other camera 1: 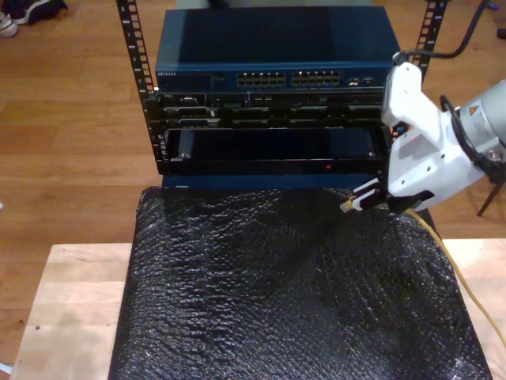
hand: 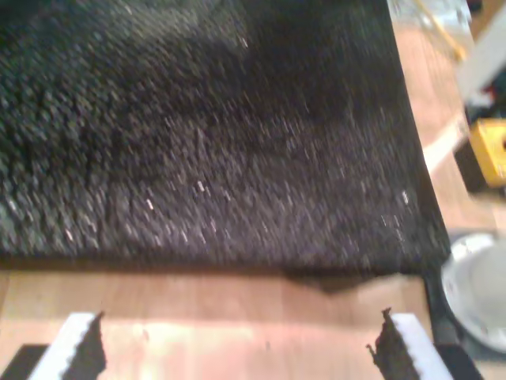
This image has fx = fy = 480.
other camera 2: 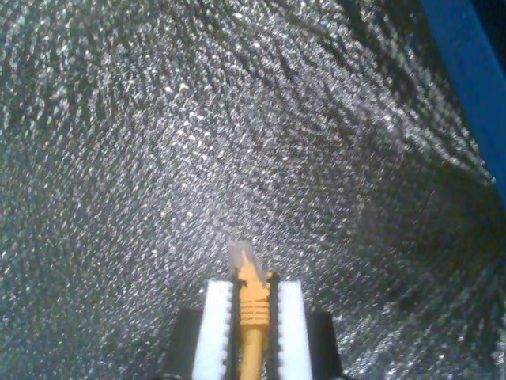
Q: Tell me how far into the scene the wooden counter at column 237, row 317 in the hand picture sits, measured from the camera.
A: 0.463 m
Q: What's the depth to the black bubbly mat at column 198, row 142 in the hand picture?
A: 0.437 m
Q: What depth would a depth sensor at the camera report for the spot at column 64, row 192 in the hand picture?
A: 0.392 m
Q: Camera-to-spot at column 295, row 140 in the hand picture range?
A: 0.457 m
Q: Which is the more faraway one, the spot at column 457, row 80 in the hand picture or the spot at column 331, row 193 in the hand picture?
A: the spot at column 457, row 80 in the hand picture
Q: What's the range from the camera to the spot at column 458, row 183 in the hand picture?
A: 0.578 m
